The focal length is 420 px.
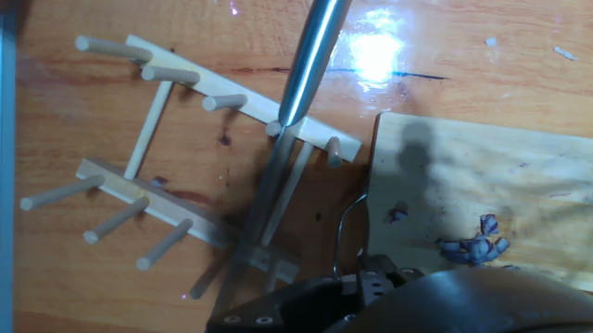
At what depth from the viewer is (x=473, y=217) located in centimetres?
35.1

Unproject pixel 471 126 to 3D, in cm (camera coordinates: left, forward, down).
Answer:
(-13.7, 34.1, -3.4)

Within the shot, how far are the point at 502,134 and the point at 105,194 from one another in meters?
0.35

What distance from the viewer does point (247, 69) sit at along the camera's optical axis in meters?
0.36

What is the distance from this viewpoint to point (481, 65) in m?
0.35

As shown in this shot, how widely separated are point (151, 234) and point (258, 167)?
0.393ft

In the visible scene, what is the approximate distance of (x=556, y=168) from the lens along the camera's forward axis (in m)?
0.34

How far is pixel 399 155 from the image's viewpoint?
1.139 feet

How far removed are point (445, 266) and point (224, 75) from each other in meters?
0.25

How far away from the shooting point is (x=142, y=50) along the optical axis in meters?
0.33

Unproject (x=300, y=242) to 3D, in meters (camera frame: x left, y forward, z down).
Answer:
(0.002, 0.385, 0.069)

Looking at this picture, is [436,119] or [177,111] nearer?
[436,119]

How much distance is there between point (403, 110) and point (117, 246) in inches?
11.45

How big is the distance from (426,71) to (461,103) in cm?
4.0

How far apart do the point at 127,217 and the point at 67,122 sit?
121 millimetres

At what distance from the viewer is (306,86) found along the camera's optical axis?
262 mm

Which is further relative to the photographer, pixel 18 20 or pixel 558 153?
pixel 18 20

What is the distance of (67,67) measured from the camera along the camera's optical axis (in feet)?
1.22

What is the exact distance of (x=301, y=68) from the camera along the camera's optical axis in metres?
0.26

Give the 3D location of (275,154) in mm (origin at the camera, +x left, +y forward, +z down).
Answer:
(18, 282, -9)
